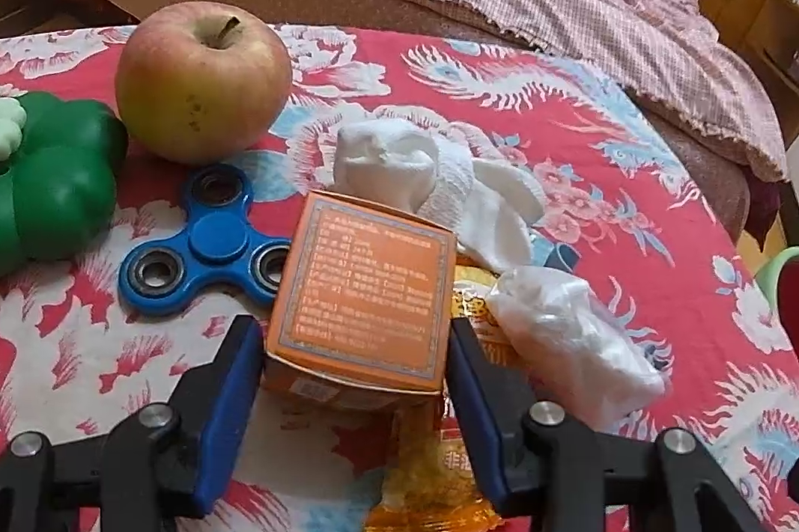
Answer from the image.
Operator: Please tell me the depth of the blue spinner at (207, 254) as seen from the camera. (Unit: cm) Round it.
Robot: ~15 centimeters
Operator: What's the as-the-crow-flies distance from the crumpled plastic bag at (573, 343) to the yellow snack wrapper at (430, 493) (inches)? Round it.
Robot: ~2 inches
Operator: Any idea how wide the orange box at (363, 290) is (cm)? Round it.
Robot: ~4 centimeters
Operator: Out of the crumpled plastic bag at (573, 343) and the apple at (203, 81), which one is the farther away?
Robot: the apple
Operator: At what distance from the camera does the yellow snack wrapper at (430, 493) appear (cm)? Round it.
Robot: ~11 centimeters
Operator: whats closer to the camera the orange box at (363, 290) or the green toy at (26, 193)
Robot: the orange box
